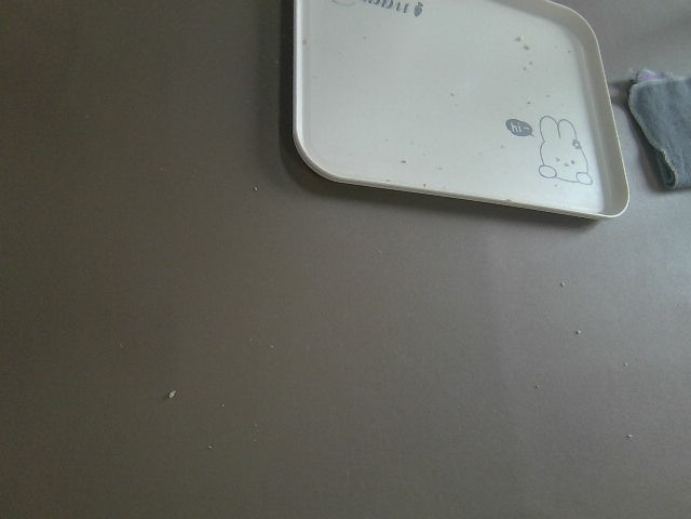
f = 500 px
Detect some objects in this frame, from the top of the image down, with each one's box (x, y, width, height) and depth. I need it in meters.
- white plastic tray: [294, 0, 334, 217]; 0.433 m
- gray cloth: [629, 70, 62, 119]; 0.505 m

